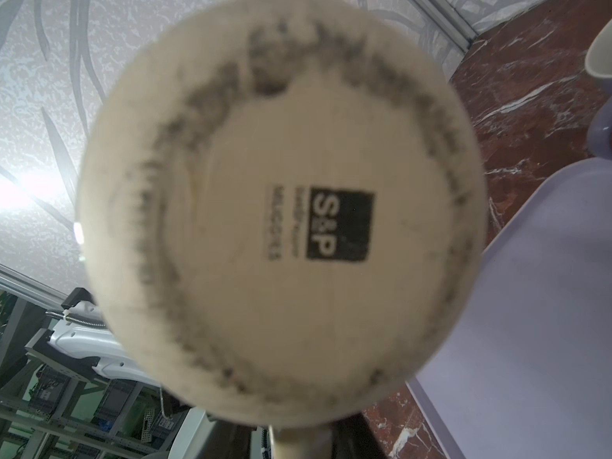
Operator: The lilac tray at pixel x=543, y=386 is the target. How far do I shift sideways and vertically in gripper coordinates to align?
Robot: right by 19.9 cm, down by 10.0 cm
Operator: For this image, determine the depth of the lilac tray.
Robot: 20.3 cm
